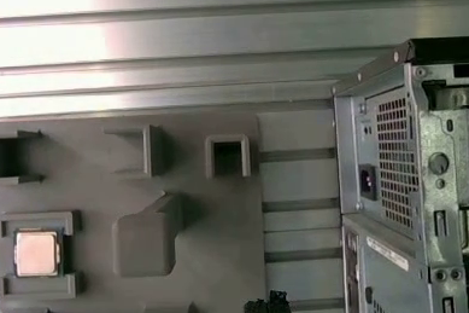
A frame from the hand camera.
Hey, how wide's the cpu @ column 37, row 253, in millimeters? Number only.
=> 34
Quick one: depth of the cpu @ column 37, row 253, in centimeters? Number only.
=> 35.8
